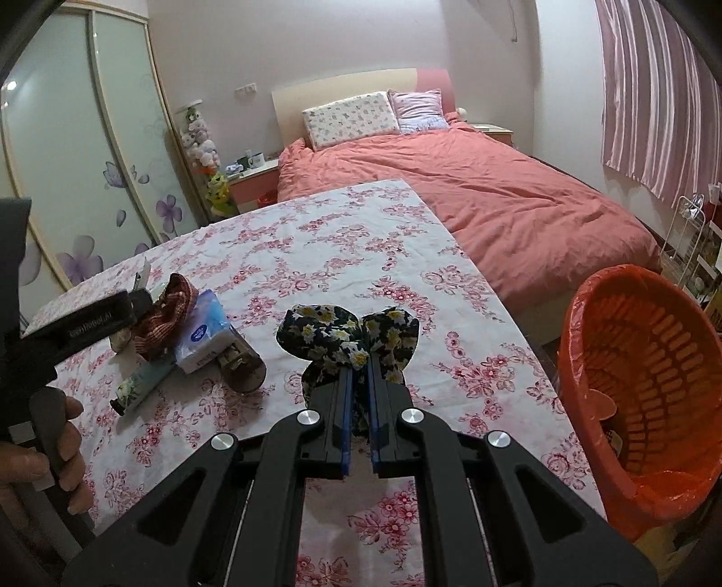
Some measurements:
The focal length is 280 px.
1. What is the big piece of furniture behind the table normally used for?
It's a bed, so it's normally used for sleeping.
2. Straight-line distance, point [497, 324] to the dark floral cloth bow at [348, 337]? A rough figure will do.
13 cm
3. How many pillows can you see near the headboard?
Two pillows.
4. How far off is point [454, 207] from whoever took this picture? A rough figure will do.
87 cm
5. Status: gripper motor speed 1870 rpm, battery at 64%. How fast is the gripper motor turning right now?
The gripper motor is turning at 1870 rpm.
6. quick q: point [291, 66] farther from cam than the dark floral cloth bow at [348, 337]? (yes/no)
yes
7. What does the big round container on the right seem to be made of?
It seems to be made of plastic.
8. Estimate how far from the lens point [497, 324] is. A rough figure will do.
19 cm
